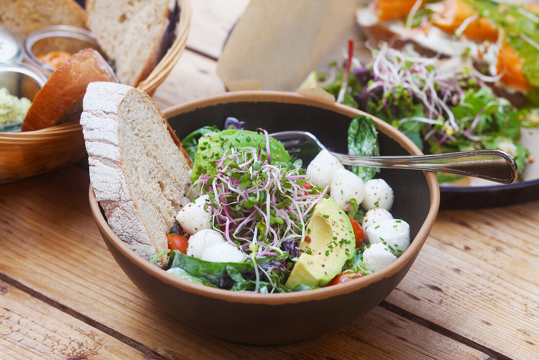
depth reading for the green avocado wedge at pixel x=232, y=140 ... 17.1 inches
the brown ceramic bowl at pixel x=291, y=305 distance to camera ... 13.2 inches
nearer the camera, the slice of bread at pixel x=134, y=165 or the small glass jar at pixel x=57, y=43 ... the slice of bread
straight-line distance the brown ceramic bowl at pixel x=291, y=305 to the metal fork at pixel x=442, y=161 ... 5.6 inches
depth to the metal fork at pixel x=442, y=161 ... 15.9 inches
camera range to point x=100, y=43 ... 23.5 inches
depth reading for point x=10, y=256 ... 17.3 inches
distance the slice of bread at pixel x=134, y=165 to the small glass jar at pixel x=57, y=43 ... 9.8 inches
